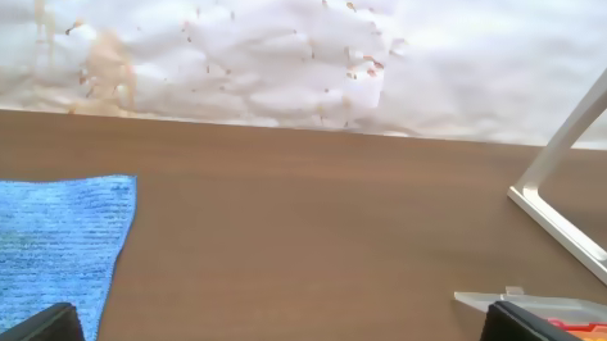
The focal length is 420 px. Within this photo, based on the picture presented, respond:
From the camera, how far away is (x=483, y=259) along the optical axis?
0.422 metres

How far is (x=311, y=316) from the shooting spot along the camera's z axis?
318 mm

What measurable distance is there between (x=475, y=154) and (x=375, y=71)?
0.202 m

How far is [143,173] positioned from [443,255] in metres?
0.325

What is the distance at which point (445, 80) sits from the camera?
2.130 ft

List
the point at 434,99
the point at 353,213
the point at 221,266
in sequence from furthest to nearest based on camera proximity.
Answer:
the point at 434,99, the point at 353,213, the point at 221,266

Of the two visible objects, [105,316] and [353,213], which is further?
[353,213]

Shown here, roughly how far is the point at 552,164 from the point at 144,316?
47.2cm

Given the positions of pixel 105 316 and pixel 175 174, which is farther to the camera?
pixel 175 174

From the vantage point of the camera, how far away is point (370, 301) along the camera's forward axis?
0.343 metres

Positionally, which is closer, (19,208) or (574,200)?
(19,208)

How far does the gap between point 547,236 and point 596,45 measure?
0.377 metres

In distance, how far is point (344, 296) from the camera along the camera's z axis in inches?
13.46

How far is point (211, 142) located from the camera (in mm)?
540

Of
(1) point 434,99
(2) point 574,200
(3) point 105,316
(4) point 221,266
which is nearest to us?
(3) point 105,316

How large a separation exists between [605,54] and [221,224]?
665 mm

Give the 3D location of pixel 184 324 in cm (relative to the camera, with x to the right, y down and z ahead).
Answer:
(-8.5, 11.0, 28.8)

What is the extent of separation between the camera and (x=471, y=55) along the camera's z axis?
639 millimetres

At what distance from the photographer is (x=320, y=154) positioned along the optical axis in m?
0.567

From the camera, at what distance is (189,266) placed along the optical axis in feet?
1.115

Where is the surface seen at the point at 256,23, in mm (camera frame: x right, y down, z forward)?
(-64, -196, 553)

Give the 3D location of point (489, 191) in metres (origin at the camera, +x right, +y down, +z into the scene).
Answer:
(0.238, 0.027, 0.553)

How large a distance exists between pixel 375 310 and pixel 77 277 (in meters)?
0.232
